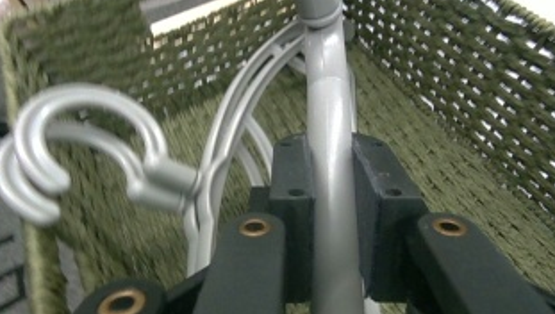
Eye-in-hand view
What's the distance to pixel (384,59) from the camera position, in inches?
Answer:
12.7 inches
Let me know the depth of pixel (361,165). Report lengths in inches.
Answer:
3.7 inches
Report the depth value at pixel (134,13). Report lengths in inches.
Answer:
10.4 inches
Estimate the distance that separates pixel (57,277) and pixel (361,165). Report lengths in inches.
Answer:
4.9 inches
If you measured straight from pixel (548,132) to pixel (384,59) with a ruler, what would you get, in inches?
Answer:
5.8 inches
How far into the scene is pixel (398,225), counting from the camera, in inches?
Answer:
3.1 inches
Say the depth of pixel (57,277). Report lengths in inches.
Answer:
5.9 inches
